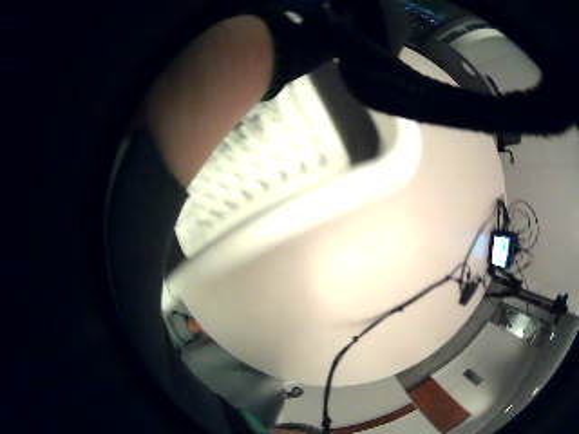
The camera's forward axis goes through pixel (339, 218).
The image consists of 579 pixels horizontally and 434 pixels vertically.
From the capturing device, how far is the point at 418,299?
11.42 inches
